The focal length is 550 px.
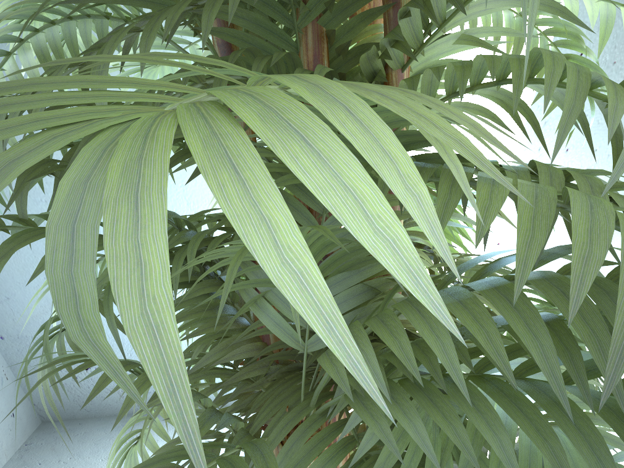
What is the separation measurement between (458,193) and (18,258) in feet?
5.84

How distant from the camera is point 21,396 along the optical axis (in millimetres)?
2209

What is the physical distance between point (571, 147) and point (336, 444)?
1572mm

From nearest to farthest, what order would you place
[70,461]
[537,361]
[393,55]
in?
[537,361]
[393,55]
[70,461]

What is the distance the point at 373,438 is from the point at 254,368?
183mm

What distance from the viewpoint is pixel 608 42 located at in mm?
1474

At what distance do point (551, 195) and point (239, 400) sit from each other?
42cm

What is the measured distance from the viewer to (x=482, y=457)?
0.38 metres

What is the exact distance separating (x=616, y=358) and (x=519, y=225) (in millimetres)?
71

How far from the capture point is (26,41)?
1.88 ft

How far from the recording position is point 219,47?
548 mm

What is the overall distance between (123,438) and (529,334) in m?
0.65

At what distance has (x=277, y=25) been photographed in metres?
0.55

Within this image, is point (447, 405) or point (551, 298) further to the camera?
point (447, 405)

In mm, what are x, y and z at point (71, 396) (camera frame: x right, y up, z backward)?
(-1002, -678, -2288)

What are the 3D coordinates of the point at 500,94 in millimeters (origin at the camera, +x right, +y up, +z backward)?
(159, 118, -464)

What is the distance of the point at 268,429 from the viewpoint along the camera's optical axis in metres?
0.45

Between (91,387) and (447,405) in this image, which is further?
(91,387)

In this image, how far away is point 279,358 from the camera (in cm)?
54

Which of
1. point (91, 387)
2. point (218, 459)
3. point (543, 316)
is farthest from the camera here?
point (91, 387)

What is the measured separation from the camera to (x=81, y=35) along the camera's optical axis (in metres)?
0.63

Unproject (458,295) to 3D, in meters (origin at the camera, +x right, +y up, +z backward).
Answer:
(0.08, -0.03, -0.30)

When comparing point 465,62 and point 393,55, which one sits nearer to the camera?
point 465,62
